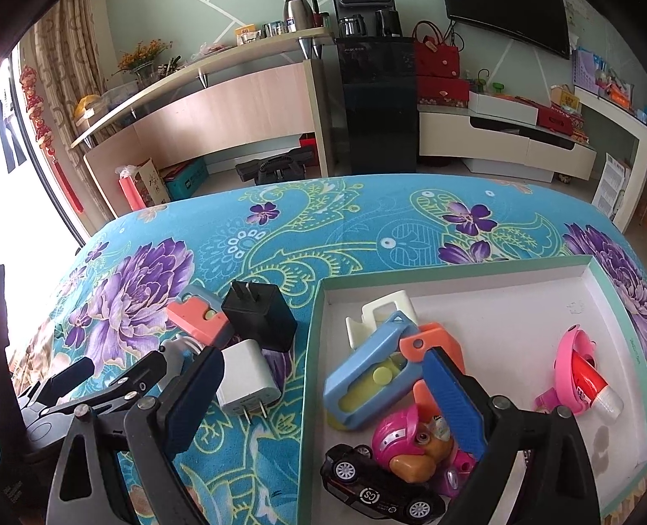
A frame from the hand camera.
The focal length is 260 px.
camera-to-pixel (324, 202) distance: 0.306 m
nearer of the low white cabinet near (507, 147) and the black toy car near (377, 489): the black toy car
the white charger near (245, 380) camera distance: 0.149 m
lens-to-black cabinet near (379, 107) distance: 0.966 m
